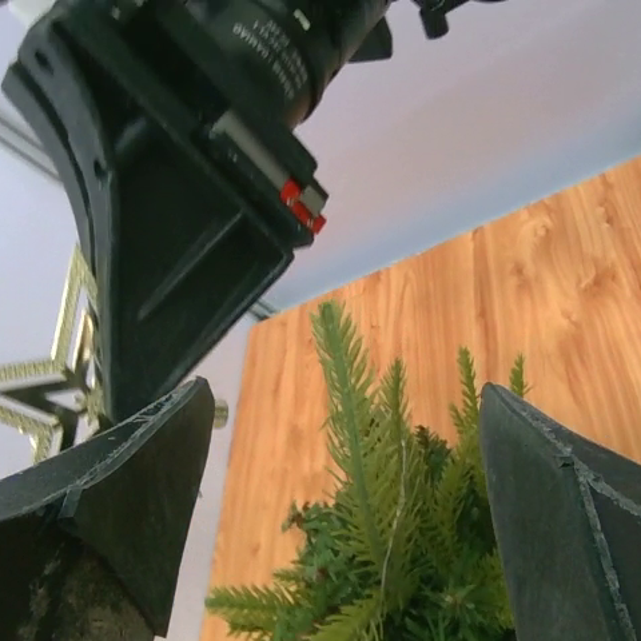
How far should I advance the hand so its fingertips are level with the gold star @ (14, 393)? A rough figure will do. 1 cm ahead.
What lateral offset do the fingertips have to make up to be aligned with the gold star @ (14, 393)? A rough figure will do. Close to 10 cm left.
